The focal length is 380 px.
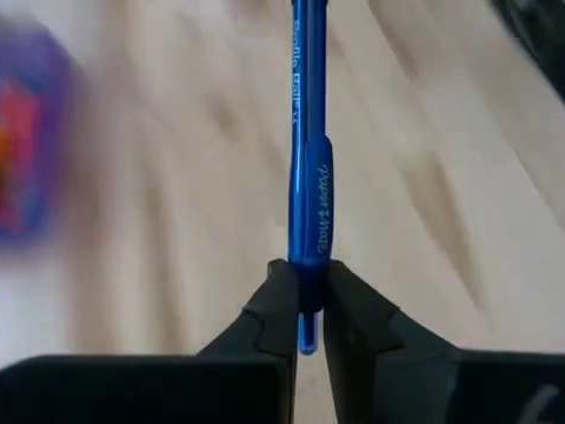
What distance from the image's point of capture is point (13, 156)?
34.5cm

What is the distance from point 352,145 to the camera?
301 millimetres

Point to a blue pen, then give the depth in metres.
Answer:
[308, 177], 0.100 metres

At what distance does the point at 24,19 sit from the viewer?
0.419 metres

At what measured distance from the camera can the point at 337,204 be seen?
28.3cm

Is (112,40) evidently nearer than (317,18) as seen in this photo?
No

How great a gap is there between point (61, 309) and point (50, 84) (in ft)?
0.754

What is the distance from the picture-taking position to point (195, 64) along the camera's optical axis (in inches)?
14.08

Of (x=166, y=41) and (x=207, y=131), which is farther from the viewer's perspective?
(x=166, y=41)

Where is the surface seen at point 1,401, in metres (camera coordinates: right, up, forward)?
(-0.025, -0.017, 0.034)

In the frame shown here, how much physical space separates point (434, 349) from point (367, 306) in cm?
1.8

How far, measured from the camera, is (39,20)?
0.415 m

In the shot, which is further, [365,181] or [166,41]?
[166,41]

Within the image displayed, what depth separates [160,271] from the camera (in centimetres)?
28.2

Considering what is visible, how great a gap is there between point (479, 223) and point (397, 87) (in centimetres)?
12.9

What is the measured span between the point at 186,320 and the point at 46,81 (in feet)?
0.946

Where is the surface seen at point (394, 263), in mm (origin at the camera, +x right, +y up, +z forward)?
(77, -35, 261)

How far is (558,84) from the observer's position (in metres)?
0.296
